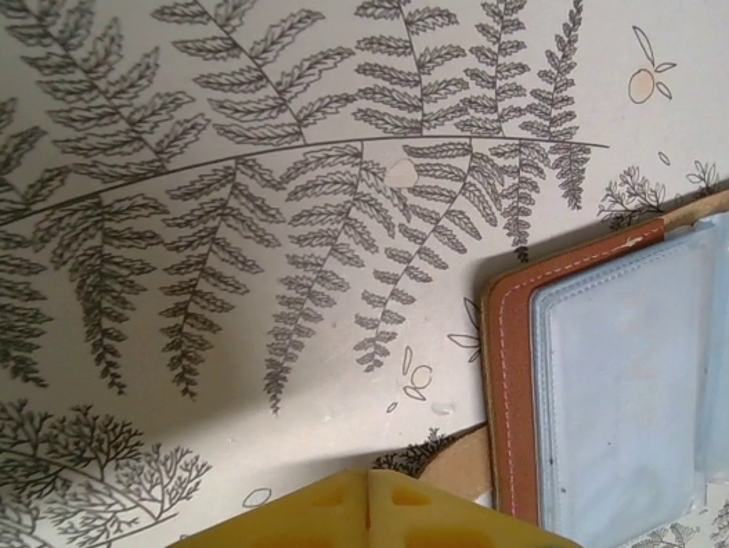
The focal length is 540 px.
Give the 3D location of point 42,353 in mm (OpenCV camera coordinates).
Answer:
(-54, 13, 89)

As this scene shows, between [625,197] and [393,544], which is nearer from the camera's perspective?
[393,544]

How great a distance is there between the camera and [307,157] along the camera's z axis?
0.100 metres

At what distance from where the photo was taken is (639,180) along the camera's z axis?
5.52 inches

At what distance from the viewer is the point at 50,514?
96 mm

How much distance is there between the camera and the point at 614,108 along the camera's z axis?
0.130m

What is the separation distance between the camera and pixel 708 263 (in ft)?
0.465

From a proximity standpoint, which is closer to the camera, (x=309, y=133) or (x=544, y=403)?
(x=309, y=133)

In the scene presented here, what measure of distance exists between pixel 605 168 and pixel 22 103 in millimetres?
122

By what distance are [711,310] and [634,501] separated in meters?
0.061

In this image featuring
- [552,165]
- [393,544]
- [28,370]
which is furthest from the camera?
[552,165]

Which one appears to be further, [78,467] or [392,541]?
[78,467]

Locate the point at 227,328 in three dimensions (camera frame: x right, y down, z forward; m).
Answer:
(-0.026, 0.010, 0.102)

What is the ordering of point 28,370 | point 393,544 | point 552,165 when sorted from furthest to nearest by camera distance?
point 552,165 → point 28,370 → point 393,544

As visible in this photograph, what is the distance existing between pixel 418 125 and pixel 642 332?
8.3 centimetres

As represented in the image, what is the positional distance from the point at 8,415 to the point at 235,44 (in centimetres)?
7.3

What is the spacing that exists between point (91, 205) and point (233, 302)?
0.029 metres

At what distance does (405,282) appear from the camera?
0.384ft

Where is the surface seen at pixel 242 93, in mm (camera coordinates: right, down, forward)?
(-21, -31, 93)

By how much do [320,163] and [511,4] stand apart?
5.2 cm

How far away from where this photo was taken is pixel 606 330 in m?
0.136

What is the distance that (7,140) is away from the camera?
8.0 centimetres

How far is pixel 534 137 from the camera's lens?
0.122 m
